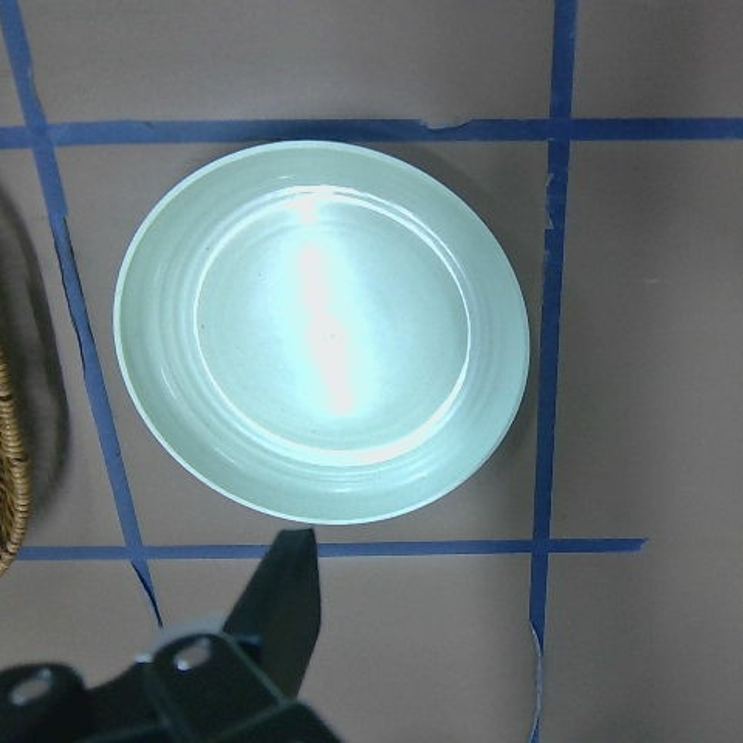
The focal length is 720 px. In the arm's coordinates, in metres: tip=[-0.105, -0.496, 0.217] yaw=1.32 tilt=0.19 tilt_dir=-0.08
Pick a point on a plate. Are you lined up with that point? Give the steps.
Plate: at (322, 336)
Where the gripper would land: (499, 288)
Offset right in the image ≈ -0.088 m
Offset up in the image ≈ -0.027 m
Image right, in the arm's axes = (cos(yaw), sin(yaw)) = (cos(1.32), sin(1.32)) = (0.248, 0.969)
Image up, in the arm's axes = (-sin(yaw), cos(yaw)) = (-0.969, 0.248)
Move = offset right * image right + offset up * image up = -0.088 * (0.248, 0.969) + (-0.027) * (-0.969, 0.248) = (0.004, -0.092) m
Goal = tip + move = (-0.105, -0.496) + (0.004, -0.092) = (-0.101, -0.588) m
Distance to move = sqrt(0.004^2 + (-0.092)^2) = 0.092 m
Lined up (within 0.02 m)? 0.092 >= 0.02, so no
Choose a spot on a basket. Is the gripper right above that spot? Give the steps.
Basket: at (2, 486)
Where the gripper would land: (499, 288)
Offset right in the image ≈ -0.261 m
Offset up in the image ≈ -0.100 m
Image right, in the arm's axes = (cos(yaw), sin(yaw)) = (cos(1.32), sin(1.32)) = (0.248, 0.969)
Image up, in the arm's axes = (-sin(yaw), cos(yaw)) = (-0.969, 0.248)
Move = offset right * image right + offset up * image up = -0.261 * (0.248, 0.969) + (-0.100) * (-0.969, 0.248) = (0.032, -0.278) m
Goal = tip + move = (-0.105, -0.496) + (0.032, -0.278) = (-0.073, -0.774) m
Distance to move = sqrt(0.032^2 + (-0.278)^2) = 0.280 m
Lined up (within 0.02 m)? 0.280 >= 0.02, so no
